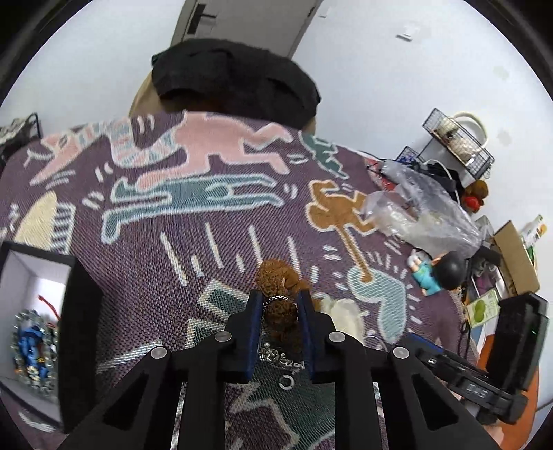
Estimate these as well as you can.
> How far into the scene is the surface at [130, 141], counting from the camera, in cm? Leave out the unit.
23.4
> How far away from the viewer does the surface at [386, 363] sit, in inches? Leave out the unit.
2.6
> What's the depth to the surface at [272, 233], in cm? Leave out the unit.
23.9
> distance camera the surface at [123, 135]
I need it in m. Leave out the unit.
0.226
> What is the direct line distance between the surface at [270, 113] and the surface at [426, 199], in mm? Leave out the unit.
408
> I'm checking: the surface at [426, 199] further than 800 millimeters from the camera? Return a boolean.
False
